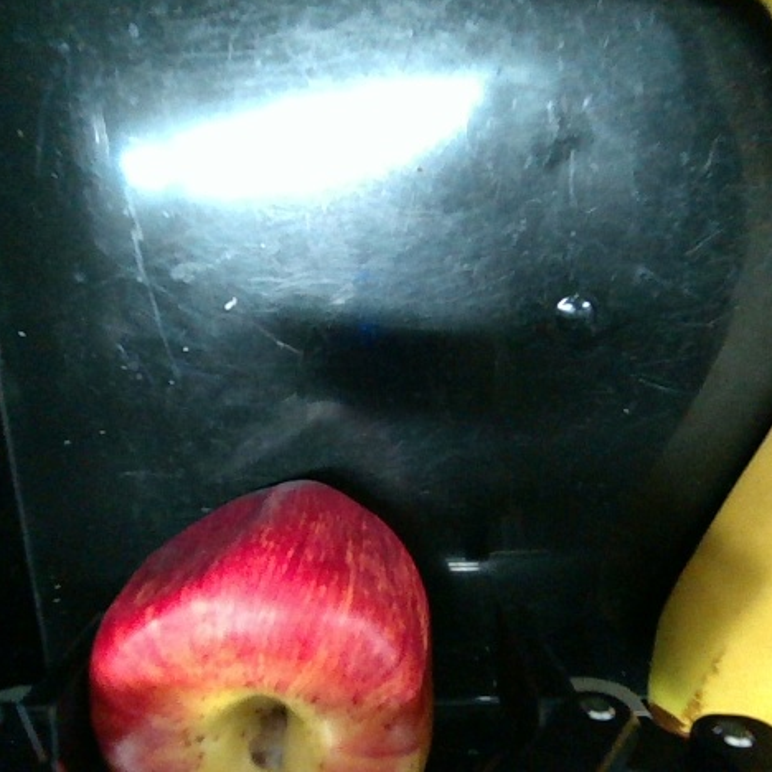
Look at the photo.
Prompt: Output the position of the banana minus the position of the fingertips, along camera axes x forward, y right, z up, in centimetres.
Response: (-2.7, 9.9, 0.9)

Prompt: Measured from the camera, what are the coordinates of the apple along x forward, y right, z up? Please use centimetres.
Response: (11.0, -1.6, -4.5)

